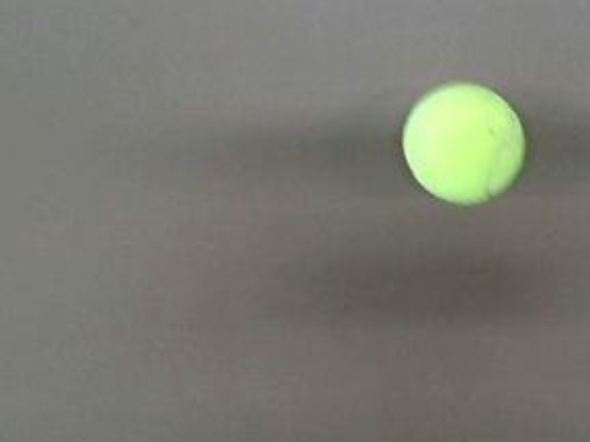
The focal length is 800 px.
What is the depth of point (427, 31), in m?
0.454
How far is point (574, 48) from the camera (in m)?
0.453
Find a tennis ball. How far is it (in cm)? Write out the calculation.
Pixel: (466, 146)
Opposite edges: (402, 144), (525, 144)
Apparent size = 525 - 402 = 123 px
Physical size: about 6.6 cm
Distance from the camera = focal length * physical size / apparent size = 800 * 6.6 / 123 = 42.9 cm
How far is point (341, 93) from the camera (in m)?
0.465
